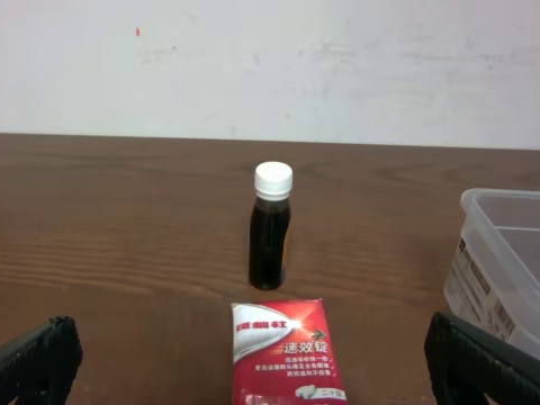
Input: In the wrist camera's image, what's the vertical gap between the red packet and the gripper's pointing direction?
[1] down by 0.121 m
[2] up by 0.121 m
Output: [1] down by 0.121 m
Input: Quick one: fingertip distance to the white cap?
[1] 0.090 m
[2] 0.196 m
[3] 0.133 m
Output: [2] 0.196 m
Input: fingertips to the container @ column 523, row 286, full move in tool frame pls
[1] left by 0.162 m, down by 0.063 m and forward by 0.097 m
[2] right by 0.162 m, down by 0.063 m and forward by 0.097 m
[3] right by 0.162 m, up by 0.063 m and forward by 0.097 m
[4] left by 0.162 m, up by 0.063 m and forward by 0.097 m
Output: [2] right by 0.162 m, down by 0.063 m and forward by 0.097 m
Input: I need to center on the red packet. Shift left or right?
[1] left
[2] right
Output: [2] right
